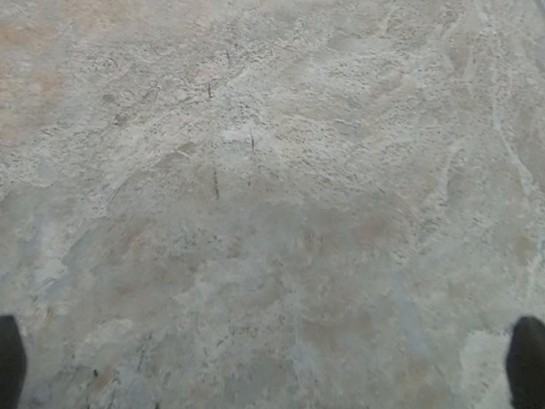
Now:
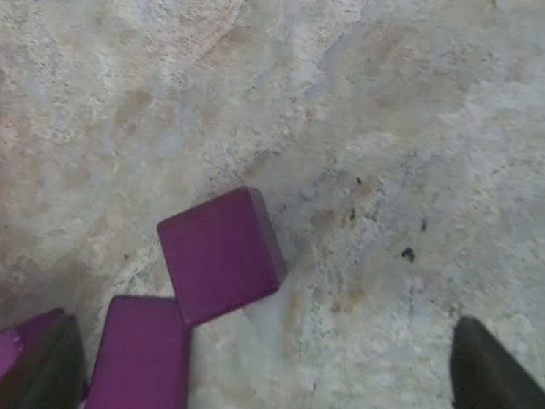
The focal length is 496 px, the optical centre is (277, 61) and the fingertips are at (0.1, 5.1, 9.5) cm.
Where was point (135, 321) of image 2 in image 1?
out of view
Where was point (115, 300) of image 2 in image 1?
out of view
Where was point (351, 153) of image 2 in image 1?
[89, 345]
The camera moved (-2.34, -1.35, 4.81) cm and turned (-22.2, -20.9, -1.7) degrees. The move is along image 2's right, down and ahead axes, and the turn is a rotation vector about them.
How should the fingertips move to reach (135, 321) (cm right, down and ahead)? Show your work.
Same point in image 1: out of view, so can't triangulate
Depth ~ 16.9 cm
Right of the camera ~ -4.8 cm
Down from the camera ~ 8.3 cm
Offset = (right, down, depth) - fingertips = (-4.8, 8.3, 16.9) - (0.1, 5.1, 9.5) = (-4.9, 3.2, 7.4) cm
Between the fingers? no
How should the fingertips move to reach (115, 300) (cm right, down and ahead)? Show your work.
Same point in image 1: out of view, so can't triangulate
Depth ~ 17.2 cm
Right of the camera ~ -5.6 cm
Down from the camera ~ 7.7 cm
Offset = (right, down, depth) - fingertips = (-5.6, 7.7, 17.2) - (0.1, 5.1, 9.5) = (-5.7, 2.6, 7.7) cm
Between the fingers? no
